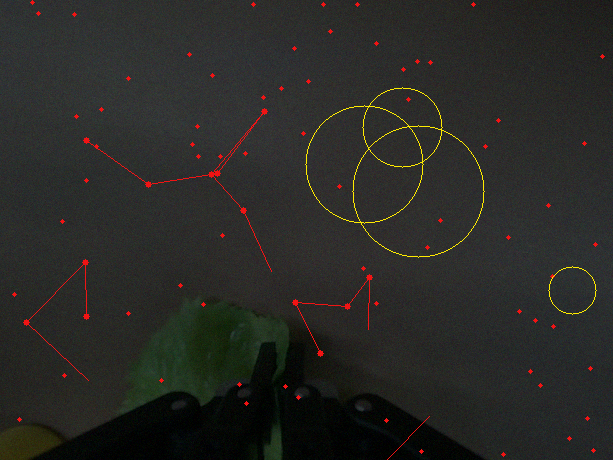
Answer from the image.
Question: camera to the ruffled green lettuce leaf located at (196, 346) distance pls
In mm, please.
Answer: It's roughly 162 millimetres from the lens.

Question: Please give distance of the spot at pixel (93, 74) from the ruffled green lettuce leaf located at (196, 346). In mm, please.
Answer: roughly 135 millimetres

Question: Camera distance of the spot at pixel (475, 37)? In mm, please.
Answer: Estimated at 153 millimetres.

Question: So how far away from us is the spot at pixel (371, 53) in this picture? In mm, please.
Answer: I'd say 157 millimetres.

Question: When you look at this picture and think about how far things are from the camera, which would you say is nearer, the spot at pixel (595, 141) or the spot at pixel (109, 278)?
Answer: The spot at pixel (595, 141) is nearer.

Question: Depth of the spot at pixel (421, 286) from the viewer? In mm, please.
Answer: The spot at pixel (421, 286) sits about 160 millimetres away.

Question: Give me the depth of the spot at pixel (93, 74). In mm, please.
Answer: It's roughly 172 millimetres from the lens.

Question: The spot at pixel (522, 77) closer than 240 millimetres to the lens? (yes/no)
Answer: yes

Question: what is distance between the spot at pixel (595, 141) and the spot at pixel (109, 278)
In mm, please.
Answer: Close to 222 millimetres.

